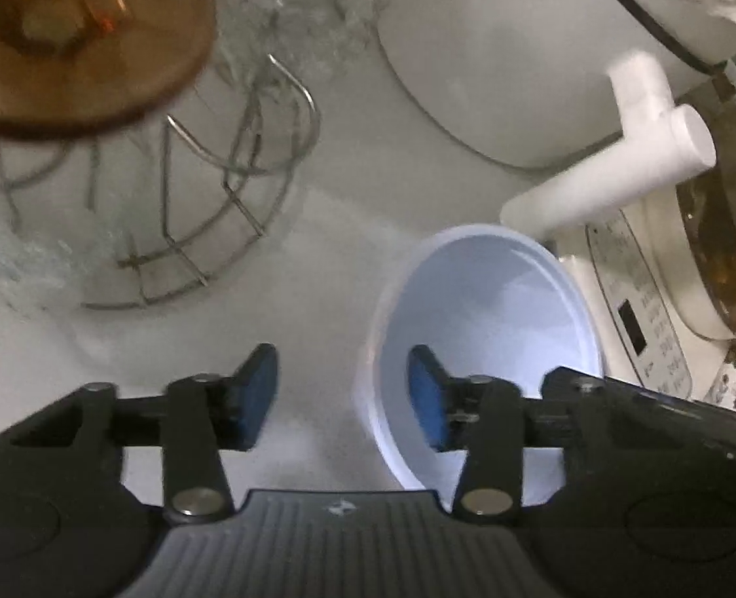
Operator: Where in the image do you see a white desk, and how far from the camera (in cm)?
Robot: (333, 170), 22.1 cm
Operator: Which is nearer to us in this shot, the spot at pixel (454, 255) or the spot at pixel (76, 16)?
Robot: The spot at pixel (76, 16).
